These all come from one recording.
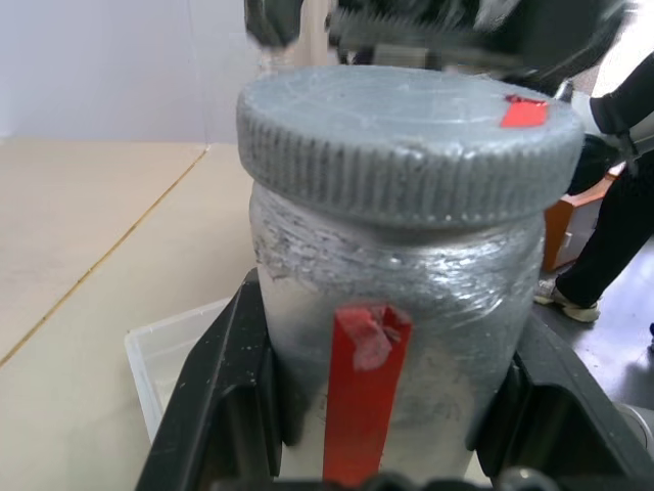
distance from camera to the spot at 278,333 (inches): 2.4
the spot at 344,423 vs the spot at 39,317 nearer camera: spot at 344,423
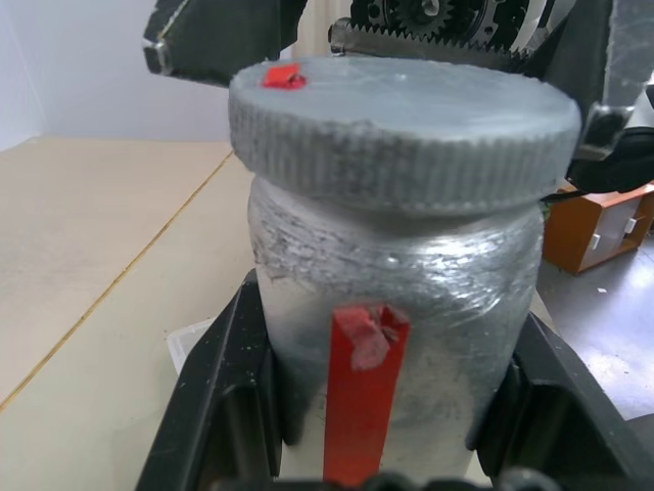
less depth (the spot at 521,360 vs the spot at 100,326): spot at 521,360
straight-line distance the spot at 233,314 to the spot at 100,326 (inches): 12.0
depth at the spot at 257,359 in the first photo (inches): 2.4
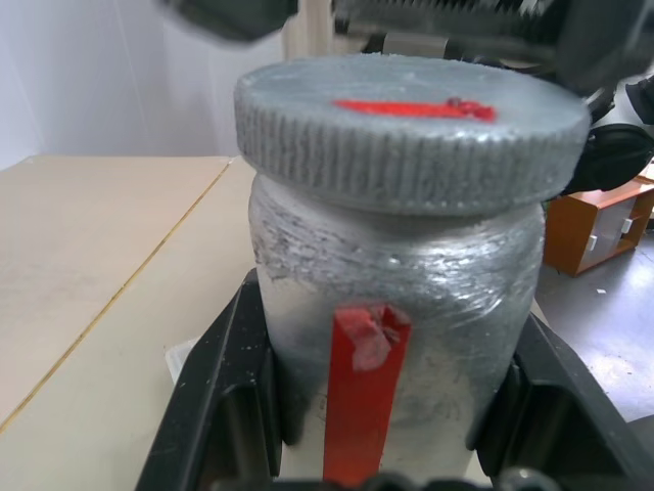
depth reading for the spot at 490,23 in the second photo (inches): 4.0
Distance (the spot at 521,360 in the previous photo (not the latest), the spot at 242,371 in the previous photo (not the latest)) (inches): 1.7
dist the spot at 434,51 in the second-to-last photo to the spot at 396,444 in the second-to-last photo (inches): 3.8
